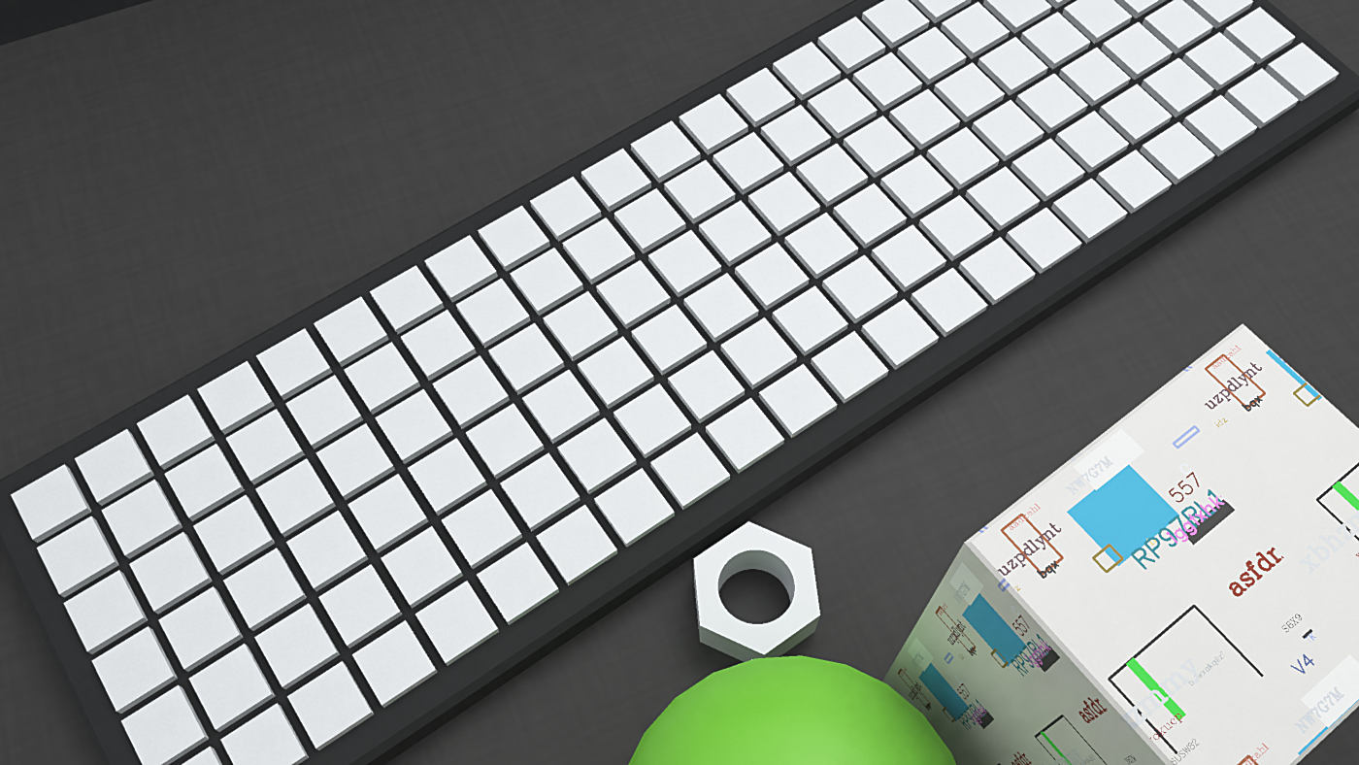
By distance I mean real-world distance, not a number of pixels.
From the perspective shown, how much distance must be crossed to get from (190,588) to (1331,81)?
1.271ft

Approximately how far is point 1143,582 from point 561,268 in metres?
0.21

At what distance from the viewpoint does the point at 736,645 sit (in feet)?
1.08

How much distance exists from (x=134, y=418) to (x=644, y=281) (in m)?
0.15

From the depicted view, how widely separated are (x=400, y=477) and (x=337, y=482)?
1.7 cm

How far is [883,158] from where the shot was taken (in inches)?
15.61

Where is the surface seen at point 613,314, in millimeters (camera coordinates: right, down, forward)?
(-20, -21, 376)

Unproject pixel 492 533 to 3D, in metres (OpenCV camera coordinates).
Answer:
(-0.051, 0.041, 0.342)

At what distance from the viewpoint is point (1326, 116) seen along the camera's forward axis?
0.41m

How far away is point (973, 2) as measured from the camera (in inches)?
16.88

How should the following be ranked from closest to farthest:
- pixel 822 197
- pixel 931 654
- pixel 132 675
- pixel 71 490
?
pixel 931 654, pixel 132 675, pixel 71 490, pixel 822 197

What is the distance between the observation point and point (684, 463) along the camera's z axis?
351 mm

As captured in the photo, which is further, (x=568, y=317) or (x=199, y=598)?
(x=568, y=317)

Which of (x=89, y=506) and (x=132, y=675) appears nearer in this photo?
(x=132, y=675)

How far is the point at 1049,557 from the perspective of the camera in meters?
0.23

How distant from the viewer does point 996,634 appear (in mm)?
245

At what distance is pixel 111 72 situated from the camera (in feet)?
1.44
